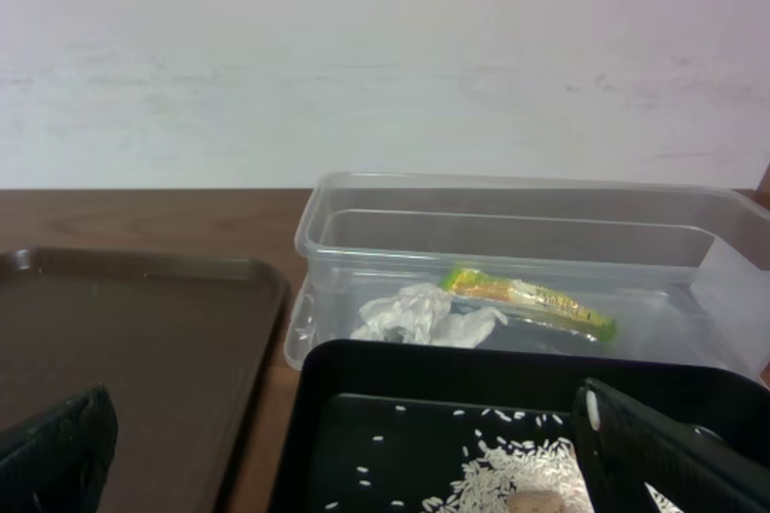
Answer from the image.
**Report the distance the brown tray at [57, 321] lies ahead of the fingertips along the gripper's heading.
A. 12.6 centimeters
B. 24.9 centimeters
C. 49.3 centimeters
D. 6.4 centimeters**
B

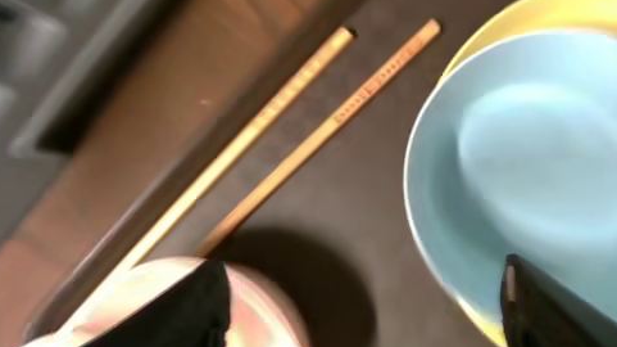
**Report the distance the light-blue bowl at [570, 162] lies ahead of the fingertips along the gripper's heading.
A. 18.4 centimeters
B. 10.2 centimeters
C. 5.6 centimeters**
B

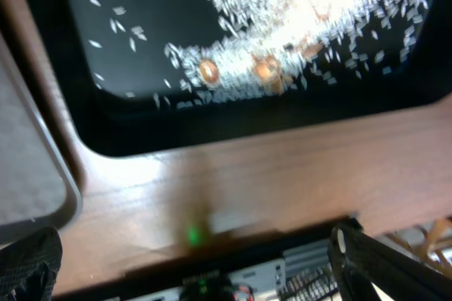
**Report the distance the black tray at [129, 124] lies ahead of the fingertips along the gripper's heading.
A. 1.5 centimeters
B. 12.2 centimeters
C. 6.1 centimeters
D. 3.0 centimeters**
B

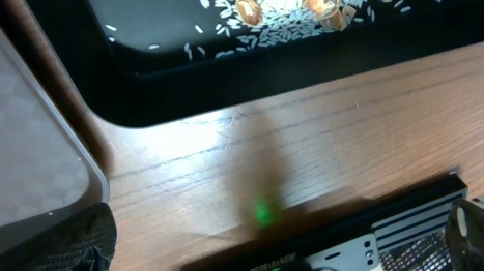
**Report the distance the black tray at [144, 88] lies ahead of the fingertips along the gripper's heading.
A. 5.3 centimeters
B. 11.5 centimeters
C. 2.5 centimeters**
B

